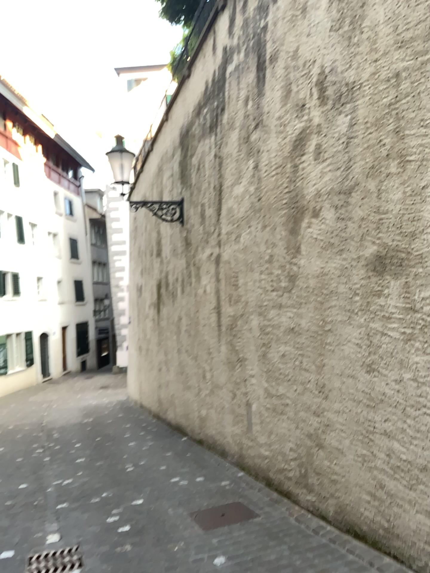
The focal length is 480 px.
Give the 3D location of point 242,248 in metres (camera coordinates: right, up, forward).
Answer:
(0.29, 0.33, 4.93)

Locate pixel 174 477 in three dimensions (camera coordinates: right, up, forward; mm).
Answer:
(-386, -1929, 4727)

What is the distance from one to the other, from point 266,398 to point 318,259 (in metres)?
1.54

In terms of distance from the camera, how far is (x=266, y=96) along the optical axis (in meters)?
4.41

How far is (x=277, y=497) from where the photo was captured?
13.3 ft

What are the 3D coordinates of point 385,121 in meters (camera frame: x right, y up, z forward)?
(0.97, 0.90, 2.72)

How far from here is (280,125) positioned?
13.4 feet

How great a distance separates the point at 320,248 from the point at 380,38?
53.2 inches

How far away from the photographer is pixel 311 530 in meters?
3.29

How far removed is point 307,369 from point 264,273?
1092 millimetres

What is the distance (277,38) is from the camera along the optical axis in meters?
4.22

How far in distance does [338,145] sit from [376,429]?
181 cm

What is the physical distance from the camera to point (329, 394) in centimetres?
332

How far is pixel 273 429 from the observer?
4.22 meters

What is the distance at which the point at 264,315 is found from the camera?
4398 mm

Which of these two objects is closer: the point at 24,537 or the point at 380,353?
the point at 380,353

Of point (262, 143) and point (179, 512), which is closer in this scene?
point (179, 512)

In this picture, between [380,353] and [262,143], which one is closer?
[380,353]

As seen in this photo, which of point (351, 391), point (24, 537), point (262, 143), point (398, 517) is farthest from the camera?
point (262, 143)

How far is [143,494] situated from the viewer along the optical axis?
4375mm

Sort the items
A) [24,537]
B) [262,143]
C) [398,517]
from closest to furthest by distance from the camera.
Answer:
[398,517] → [24,537] → [262,143]

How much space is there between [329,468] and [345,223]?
1.67m

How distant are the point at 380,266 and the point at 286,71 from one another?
209 cm
